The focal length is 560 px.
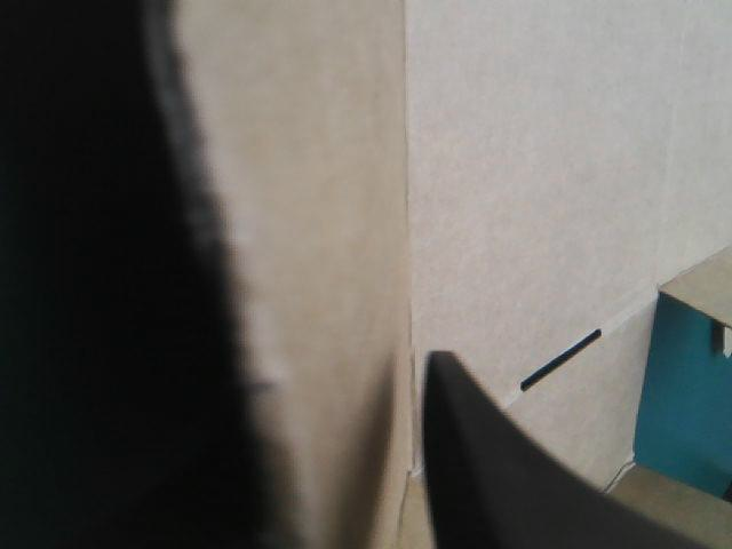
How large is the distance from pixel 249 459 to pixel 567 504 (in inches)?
1.63

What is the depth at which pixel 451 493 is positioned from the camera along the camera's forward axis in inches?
3.51

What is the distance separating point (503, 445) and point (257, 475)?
3.5 cm

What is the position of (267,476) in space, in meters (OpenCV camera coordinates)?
(-0.013, 0.032, 0.078)

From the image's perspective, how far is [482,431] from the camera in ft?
0.278

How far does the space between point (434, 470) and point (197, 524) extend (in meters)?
0.052

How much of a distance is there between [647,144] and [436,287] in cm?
14.2

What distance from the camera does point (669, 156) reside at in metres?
0.267

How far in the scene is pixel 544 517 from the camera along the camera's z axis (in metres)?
0.063

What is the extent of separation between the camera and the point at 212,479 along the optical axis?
73mm

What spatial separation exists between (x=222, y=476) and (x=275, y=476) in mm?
11

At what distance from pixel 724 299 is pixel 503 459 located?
254 millimetres

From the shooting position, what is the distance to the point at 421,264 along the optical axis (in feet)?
0.533

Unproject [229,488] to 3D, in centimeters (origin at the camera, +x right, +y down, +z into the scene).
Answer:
(-1.6, 3.0, 7.1)

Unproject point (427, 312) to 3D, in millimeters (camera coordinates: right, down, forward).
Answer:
(20, 20, 169)

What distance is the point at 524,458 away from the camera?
0.254ft

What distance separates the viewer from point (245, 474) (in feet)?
0.246

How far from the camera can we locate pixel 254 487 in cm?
7.2
